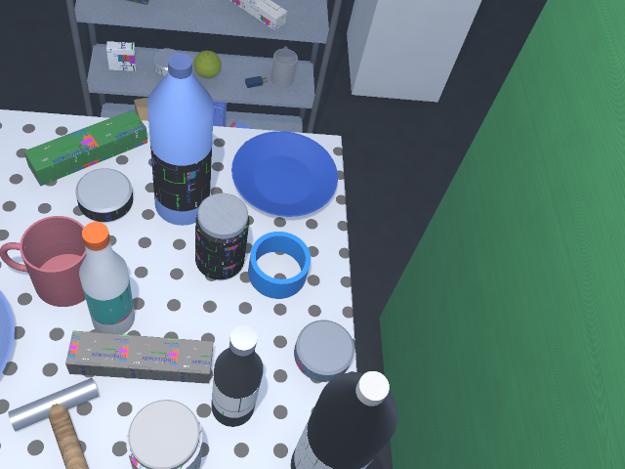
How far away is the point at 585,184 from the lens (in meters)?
0.887

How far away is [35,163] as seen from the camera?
1071mm

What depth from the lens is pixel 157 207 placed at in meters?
1.089

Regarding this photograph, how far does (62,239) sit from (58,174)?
0.149m

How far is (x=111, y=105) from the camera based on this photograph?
218.3 cm

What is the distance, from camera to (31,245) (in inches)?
37.93

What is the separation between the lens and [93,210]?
3.450ft

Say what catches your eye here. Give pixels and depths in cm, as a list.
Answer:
- plate [284,174]: 117.9 cm
- box [140,357]: 93.2 cm
- mug [52,253]: 102.1 cm

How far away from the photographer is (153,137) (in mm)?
943

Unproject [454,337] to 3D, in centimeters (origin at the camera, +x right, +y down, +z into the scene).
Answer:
(27.5, 19.9, 132.9)

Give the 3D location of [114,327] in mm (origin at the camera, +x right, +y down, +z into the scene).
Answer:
(-276, 130, 959)

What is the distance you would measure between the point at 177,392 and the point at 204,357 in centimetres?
6.4

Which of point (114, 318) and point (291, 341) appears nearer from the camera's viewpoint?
point (114, 318)

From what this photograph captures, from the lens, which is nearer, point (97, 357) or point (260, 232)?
point (97, 357)

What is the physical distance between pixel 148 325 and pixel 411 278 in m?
0.797

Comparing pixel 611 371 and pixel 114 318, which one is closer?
pixel 611 371

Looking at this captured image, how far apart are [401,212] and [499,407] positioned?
108.8cm

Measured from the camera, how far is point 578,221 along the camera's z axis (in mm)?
899
